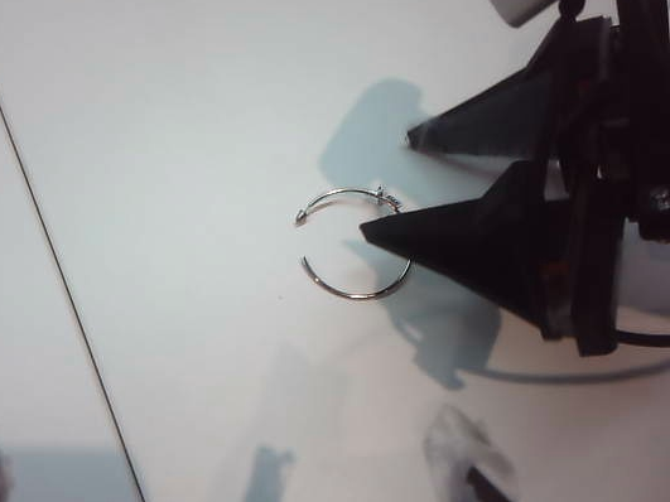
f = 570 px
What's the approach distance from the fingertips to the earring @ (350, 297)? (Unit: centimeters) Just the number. 14.8
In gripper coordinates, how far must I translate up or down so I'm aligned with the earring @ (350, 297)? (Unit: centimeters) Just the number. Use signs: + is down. 6.4
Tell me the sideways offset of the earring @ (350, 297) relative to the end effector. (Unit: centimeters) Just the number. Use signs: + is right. 4.0
